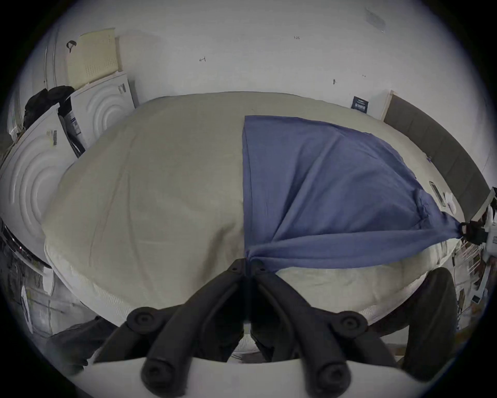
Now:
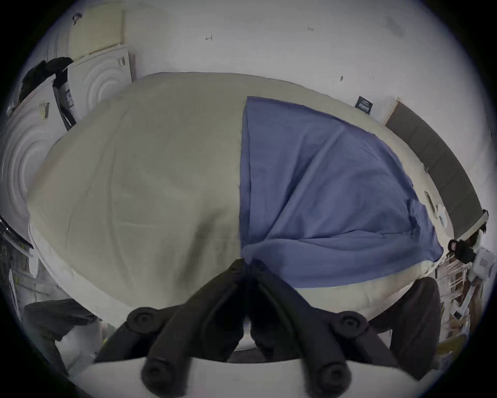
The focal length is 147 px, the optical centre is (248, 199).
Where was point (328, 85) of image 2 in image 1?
[322, 91]
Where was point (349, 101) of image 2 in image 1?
[345, 103]
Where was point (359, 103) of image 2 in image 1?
[355, 103]
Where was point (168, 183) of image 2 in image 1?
[181, 203]
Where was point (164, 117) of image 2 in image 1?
[170, 143]
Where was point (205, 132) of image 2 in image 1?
[209, 154]
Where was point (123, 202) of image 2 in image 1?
[142, 222]
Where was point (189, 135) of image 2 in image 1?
[195, 158]
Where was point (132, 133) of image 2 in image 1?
[142, 159]
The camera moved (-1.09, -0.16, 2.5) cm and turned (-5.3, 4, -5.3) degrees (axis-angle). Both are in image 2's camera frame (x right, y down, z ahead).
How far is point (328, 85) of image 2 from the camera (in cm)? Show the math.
Same point in image 1: (322, 91)
Lens distortion: too large to triangulate
Depth by eye: about 77.3 cm
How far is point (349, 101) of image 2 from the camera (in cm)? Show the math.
Same point in image 1: (345, 103)
Lens distortion: too large to triangulate
Depth by eye: about 83.0 cm
